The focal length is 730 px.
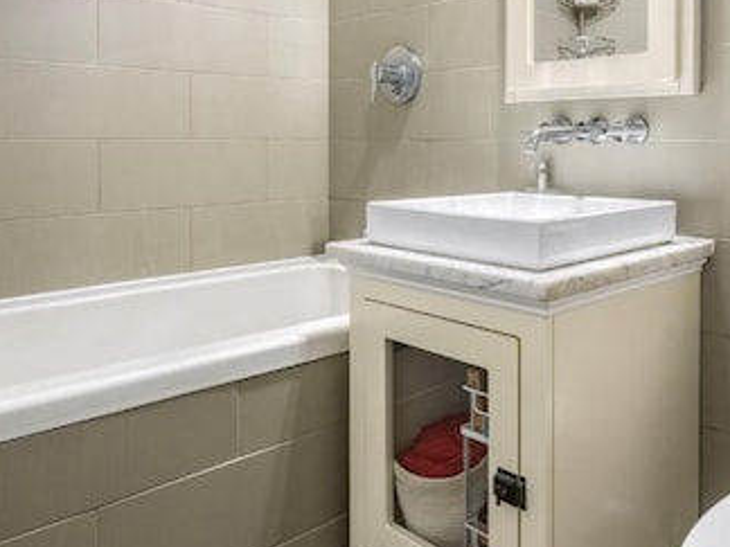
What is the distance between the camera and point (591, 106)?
174 centimetres

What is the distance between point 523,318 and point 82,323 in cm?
142

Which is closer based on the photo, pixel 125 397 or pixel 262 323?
pixel 125 397

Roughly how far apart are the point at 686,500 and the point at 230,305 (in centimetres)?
149

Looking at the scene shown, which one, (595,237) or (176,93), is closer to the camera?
(595,237)

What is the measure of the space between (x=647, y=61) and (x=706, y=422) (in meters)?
0.83

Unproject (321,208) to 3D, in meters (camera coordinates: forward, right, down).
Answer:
(2.69, -0.15, -0.24)

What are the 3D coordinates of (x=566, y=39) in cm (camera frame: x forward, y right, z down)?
(176, 52, -60)

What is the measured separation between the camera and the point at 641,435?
1441 mm

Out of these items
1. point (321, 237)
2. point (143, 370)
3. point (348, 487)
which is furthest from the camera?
point (321, 237)

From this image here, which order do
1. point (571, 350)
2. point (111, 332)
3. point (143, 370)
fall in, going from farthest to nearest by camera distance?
point (111, 332), point (143, 370), point (571, 350)

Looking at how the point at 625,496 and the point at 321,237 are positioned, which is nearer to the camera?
the point at 625,496

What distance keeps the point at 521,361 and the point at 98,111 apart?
4.91 feet

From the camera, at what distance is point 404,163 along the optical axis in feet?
7.66

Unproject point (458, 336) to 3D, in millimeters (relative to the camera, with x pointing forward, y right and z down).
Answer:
(1403, 184, 118)

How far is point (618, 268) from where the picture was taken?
1.30 meters

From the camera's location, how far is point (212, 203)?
2.43m

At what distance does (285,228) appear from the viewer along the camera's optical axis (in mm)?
2600

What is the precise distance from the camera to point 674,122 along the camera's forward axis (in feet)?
5.15

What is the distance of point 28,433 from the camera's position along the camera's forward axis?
1413 mm

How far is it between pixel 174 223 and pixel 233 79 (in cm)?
50

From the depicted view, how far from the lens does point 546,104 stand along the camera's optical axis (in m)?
1.85

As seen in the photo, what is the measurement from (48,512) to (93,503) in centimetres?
7
